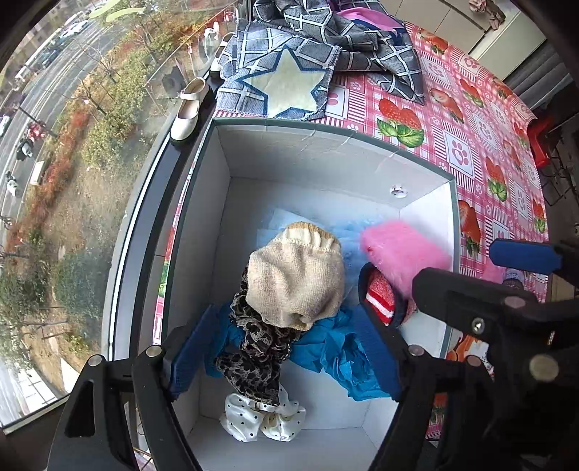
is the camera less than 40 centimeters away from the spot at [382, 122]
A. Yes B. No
A. Yes
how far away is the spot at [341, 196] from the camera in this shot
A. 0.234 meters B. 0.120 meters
A. 0.234 meters
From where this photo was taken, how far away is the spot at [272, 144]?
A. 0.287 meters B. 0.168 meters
B. 0.168 meters
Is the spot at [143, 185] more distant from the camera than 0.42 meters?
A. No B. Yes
B. Yes
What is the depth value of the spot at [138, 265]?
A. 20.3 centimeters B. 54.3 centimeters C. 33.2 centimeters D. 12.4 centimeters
B. 54.3 centimeters
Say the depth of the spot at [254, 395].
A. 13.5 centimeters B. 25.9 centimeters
A. 13.5 centimeters
